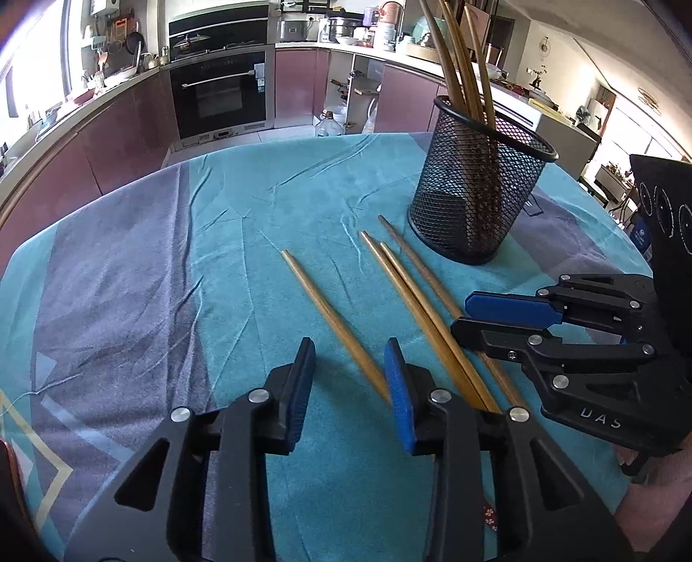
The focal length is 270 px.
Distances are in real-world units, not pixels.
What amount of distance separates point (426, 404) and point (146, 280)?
0.17 metres

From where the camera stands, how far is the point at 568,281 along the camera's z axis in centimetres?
12.0

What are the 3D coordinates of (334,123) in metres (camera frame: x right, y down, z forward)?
(-0.081, -0.966, 1.456)

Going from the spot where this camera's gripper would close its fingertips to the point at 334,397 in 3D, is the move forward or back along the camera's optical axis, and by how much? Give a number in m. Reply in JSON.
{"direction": "back", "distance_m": 0.020}

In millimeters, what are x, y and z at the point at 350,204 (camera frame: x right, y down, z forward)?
(2, -56, 196)

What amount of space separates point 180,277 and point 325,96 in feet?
6.71

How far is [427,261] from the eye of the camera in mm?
170

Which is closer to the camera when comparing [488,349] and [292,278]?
[488,349]

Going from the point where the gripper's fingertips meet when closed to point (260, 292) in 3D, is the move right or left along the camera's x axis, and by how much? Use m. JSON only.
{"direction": "left", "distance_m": 0.048}

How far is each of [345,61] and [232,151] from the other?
5.438 ft

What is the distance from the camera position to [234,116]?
170.1cm

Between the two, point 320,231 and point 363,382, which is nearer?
point 363,382

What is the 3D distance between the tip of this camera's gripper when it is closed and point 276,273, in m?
0.06

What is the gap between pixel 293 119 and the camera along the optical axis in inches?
76.31

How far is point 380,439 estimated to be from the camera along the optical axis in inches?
3.95

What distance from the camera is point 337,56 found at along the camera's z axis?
1.32 m

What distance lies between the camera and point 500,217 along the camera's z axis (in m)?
0.14

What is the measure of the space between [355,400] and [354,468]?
32mm

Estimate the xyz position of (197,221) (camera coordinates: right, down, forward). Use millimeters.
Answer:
(-109, -42, 168)

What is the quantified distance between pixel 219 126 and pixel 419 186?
2.21m

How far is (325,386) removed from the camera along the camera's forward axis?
0.373ft

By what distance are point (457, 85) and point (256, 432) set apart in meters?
0.21

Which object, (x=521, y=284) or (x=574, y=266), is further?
(x=574, y=266)

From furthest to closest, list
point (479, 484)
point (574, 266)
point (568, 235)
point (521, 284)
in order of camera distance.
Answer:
point (568, 235) > point (574, 266) > point (521, 284) > point (479, 484)

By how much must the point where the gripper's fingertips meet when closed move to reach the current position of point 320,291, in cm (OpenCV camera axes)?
(-1.5, -2.8, 1.4)

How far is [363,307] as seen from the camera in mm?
143

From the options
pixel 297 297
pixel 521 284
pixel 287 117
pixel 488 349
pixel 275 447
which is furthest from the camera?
pixel 287 117
